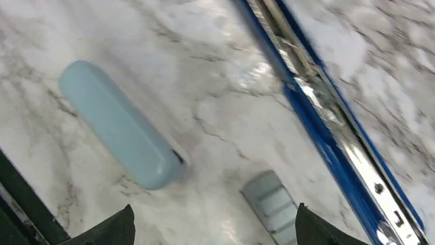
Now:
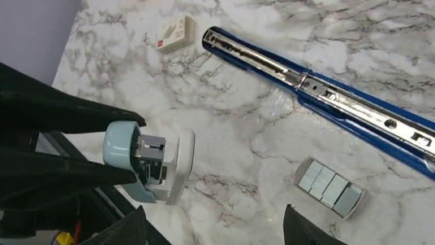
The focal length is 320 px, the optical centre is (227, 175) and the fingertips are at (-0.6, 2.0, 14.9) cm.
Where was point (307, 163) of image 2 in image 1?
[265, 173]
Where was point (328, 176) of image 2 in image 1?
[282, 199]
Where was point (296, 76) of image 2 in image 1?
[304, 61]
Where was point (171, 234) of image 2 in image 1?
[30, 168]
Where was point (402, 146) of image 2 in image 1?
[366, 199]
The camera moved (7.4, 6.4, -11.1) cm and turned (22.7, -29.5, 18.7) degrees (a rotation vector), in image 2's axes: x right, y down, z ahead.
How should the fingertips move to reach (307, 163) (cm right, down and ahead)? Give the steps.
In image 1: (265, 173)
Lens distortion: small
Corrected for the turn = (265, 173) rotated by (-22.7, 29.5, -18.7) degrees = (495, 273)
Shift in x = 495 - 307 = 188 px
Pixels from centre = 495 - 227 = 268 px
Depth = (focal length * move right - pixels from centre * move ahead) / shift = (320 * 7.4 - 268 * (-11.1)) / 188 = (2368 - (-2974.8)) / 188 = 5342.8 / 188 = 28.4 cm
Right of the camera = (x - centre x) * depth / focal length = (307 - 227) * 28.4 / 320 = 7.1 cm
Down from the camera = (y - centre y) * depth / focal length = (163 - 175) * 28.4 / 320 = -1.1 cm
From the fingertips = (right, down, depth) - fingertips = (7.1, -1.1, 28.4) - (-0.6, 2.0, 14.9) = (7.7, -3.1, 13.5) cm
Is that point where the fingertips would close? no
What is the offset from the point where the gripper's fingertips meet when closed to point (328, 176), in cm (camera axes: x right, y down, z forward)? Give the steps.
In image 1: (282, 199)
Lens distortion: small
Corrected for the turn = (282, 199) rotated by (-22.7, 29.5, -18.7) degrees = (544, 304)
Shift in x = 544 - 328 = 216 px
Pixels from centre = 544 - 227 = 317 px
Depth = (focal length * move right - pixels from centre * move ahead) / shift = (320 * 7.4 - 317 * (-11.1)) / 216 = (2368 - (-3518.7)) / 216 = 5886.7 / 216 = 27.3 cm
Right of the camera = (x - centre x) * depth / focal length = (328 - 227) * 27.3 / 320 = 8.6 cm
Down from the camera = (y - centre y) * depth / focal length = (176 - 175) * 27.3 / 320 = 0.1 cm
From the fingertips = (right, down, depth) - fingertips = (8.6, 0.1, 27.3) - (-0.6, 2.0, 14.9) = (9.2, -1.9, 12.4) cm
Is that point where the fingertips would close? no
